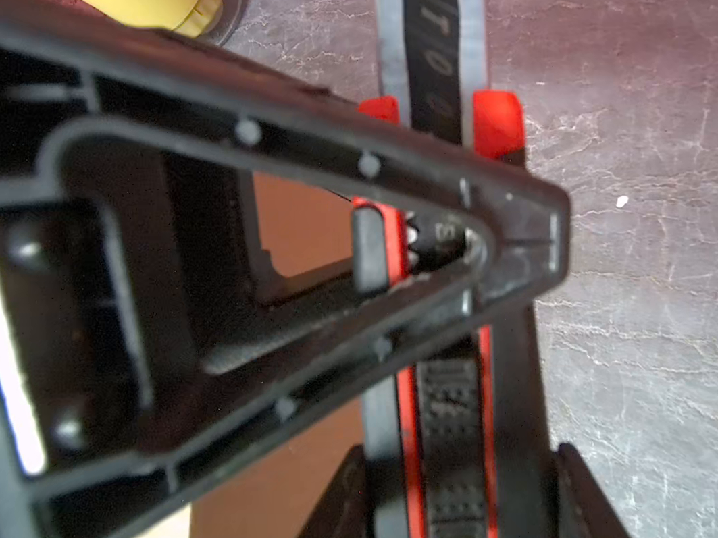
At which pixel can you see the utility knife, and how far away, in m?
(431, 32), 0.073 m

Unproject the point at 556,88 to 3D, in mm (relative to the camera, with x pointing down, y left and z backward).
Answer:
(-115, -135, -282)

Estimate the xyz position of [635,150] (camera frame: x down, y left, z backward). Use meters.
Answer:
(-0.068, -0.170, -0.248)

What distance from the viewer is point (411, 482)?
0.08 metres

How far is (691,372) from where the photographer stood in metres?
0.22

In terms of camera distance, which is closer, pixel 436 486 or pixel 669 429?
pixel 436 486

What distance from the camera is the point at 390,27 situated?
0.242 feet

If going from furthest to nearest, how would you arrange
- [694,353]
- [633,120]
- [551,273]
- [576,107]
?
[576,107] → [633,120] → [694,353] → [551,273]

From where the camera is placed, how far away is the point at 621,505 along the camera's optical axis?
9.20 inches

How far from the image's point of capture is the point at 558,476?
7.5cm

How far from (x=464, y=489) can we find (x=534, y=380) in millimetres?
21

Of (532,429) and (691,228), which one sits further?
(691,228)

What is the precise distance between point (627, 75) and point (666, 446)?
0.21 m

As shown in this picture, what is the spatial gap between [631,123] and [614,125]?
0.01m

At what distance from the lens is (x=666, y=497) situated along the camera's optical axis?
0.727 feet

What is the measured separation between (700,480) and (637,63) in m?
0.23

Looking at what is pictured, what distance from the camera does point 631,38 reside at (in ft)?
0.84

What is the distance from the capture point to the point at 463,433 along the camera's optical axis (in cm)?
7.9
